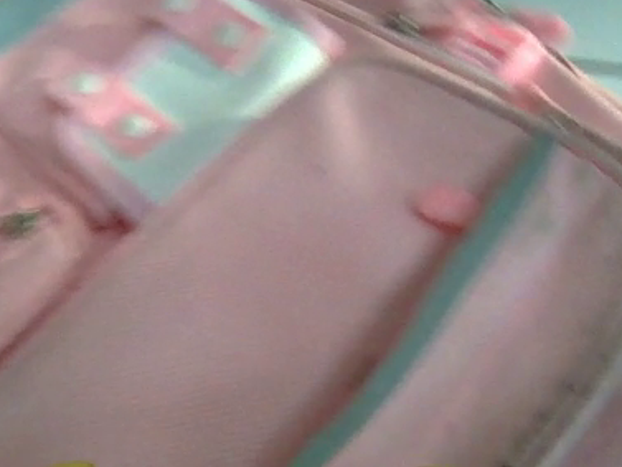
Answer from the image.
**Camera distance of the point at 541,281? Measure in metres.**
0.198m

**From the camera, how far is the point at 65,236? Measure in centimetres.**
23.4cm

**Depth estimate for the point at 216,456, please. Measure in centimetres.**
19.0cm

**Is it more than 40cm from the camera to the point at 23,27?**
no

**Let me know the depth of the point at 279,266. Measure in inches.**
8.4in

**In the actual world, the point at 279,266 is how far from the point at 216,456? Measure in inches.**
2.5in

